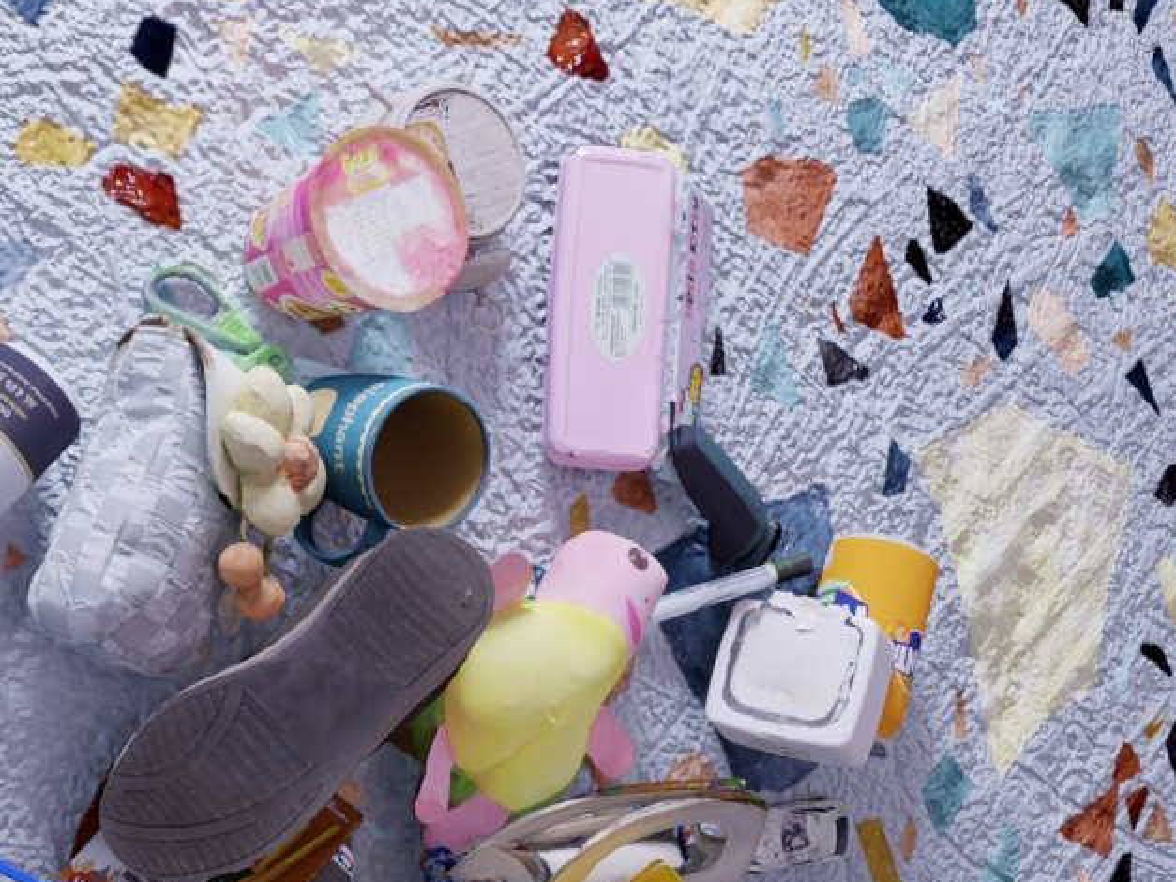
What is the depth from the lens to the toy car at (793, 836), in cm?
120.5
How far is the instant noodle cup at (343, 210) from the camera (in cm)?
94.5
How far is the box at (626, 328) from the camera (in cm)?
109.9
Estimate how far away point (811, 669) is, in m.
1.099
